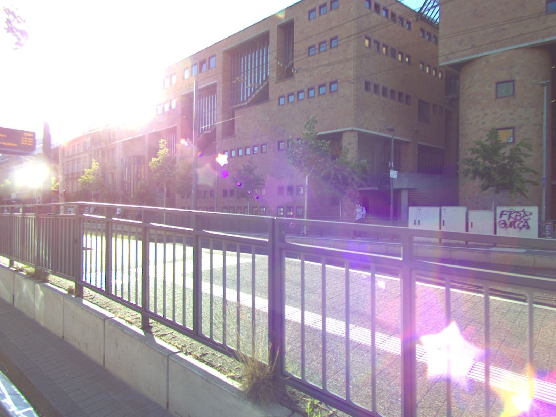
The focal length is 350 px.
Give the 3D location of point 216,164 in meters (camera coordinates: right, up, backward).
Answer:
(-7.28, 5.06, -40.94)

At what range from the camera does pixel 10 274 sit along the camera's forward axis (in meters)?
4.92

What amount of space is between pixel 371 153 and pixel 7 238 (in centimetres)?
3121

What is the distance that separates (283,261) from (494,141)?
22859 mm

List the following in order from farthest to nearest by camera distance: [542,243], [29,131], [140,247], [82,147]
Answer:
[82,147]
[542,243]
[29,131]
[140,247]

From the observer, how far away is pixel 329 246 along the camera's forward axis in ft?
42.9

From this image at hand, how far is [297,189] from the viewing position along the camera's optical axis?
109 feet

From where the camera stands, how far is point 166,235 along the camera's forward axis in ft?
66.6

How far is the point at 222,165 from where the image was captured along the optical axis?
40118 mm

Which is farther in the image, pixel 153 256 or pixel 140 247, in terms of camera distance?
pixel 140 247

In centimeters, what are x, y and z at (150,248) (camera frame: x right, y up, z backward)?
(-289, -89, -784)

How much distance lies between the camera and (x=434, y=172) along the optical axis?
128ft

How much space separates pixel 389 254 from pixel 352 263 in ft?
8.24

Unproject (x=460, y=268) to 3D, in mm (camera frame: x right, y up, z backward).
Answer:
(4528, -1455, -8670)

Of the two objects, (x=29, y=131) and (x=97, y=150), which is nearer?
(x=29, y=131)

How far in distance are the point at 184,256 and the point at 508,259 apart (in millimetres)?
8586

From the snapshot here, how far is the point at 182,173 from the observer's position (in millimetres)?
45496

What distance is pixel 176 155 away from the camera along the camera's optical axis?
46.4m

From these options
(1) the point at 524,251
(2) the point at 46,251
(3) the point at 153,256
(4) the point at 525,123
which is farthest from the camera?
(4) the point at 525,123

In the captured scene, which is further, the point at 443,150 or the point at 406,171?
the point at 443,150

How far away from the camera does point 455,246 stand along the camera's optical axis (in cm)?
1151

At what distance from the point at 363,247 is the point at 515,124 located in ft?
65.7

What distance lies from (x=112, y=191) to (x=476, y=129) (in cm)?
4719
